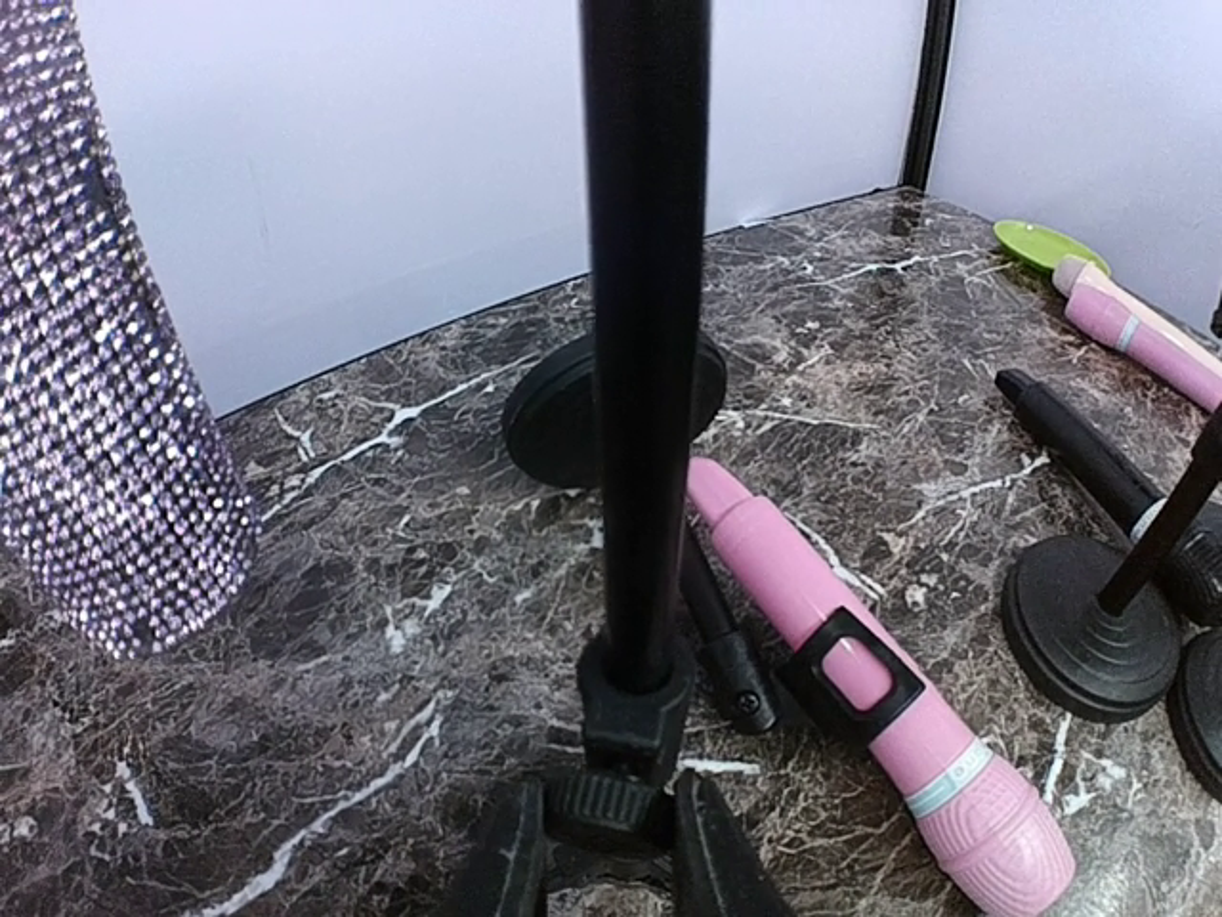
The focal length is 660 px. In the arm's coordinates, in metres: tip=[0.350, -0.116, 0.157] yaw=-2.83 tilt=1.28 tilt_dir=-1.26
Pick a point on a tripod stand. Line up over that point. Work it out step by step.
Tripod stand: pixel (652, 46)
Where the gripper would land: (611, 809)
Error right in the image ≈ 0.005 m
Error up in the image ≈ 0.016 m
Image right, in the arm's axes = (cos(yaw), sin(yaw)) = (cos(-2.83), sin(-2.83)) = (-0.952, -0.307)
Image up, in the arm's axes = (-sin(yaw), cos(yaw)) = (0.307, -0.952)
Move = error right * image right + error up * image up = 0.005 * (-0.952, -0.307) + 0.016 * (0.307, -0.952) = (0.000, -0.017) m
Target = tip + move = (0.350, -0.116) + (0.000, -0.017) = (0.350, -0.133) m
Distance to move = sqrt(0.000^2 + (-0.017)^2) = 0.017 m
Lined up before moving (within 0.02 m)? 0.017 < 0.02, so yes
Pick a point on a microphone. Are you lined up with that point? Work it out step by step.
Microphone: pixel (995, 839)
Where the gripper would land: (611, 809)
Error right in the image ≈ 0.130 m
Error up in the image ≈ 0.009 m, after correcting for the viewing angle (in raw pixels, the point is below the landing spot)
Image right, in the arm's axes = (cos(yaw), sin(yaw)) = (cos(-2.83), sin(-2.83)) = (-0.952, -0.307)
Image up, in the arm's axes = (-sin(yaw), cos(yaw)) = (0.307, -0.952)
Move = error right * image right + error up * image up = 0.130 * (-0.952, -0.307) + 0.009 * (0.307, -0.952) = (-0.121, -0.048) m
Target = tip + move = (0.350, -0.116) + (-0.121, -0.048) = (0.229, -0.164) m
Distance to move = sqrt((-0.121)^2 + (-0.048)^2) = 0.130 m
Lined up (within 0.02 m)? 0.130 >= 0.02, so no
